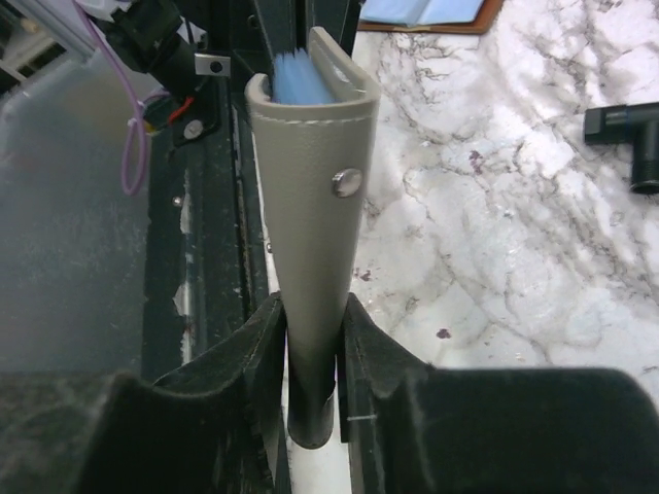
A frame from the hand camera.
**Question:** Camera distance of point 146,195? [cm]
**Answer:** Maybe 50.7 centimeters.

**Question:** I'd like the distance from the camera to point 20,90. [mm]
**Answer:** It's about 836 millimeters away.

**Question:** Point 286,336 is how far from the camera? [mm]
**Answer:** Maybe 124 millimeters.

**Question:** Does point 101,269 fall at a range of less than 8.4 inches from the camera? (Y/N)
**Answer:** N

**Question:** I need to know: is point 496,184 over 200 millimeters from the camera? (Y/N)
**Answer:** Y

